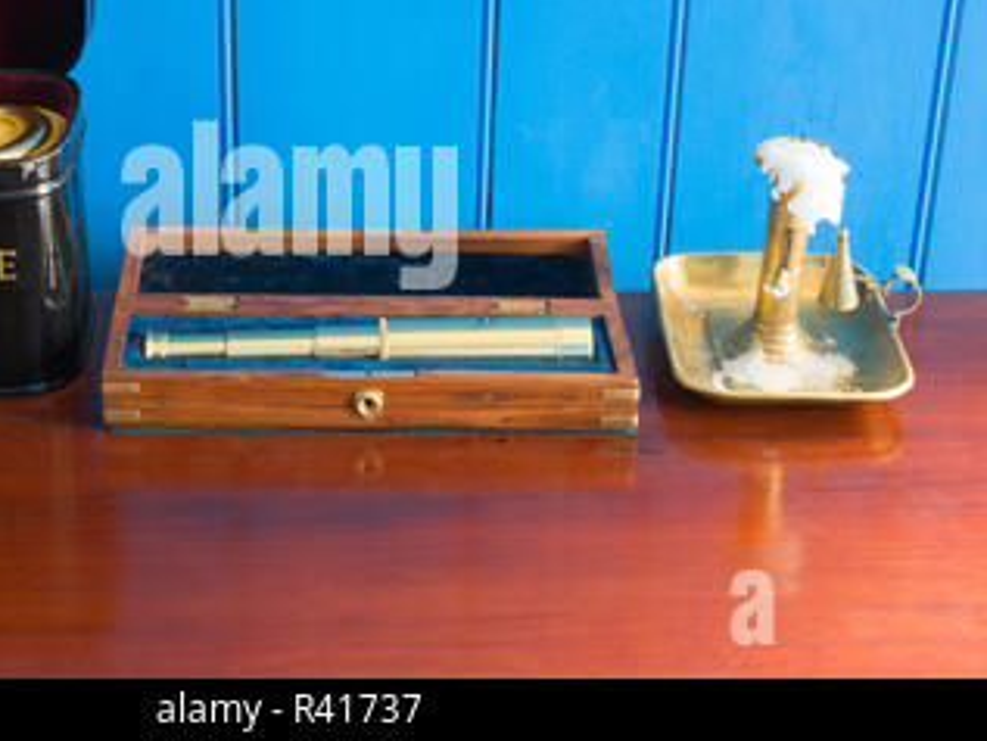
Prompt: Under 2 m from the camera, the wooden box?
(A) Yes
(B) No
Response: A

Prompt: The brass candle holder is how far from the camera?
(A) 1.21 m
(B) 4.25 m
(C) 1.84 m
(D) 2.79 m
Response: A

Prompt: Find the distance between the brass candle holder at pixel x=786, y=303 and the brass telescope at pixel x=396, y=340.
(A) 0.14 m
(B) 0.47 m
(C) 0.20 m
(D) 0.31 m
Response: C

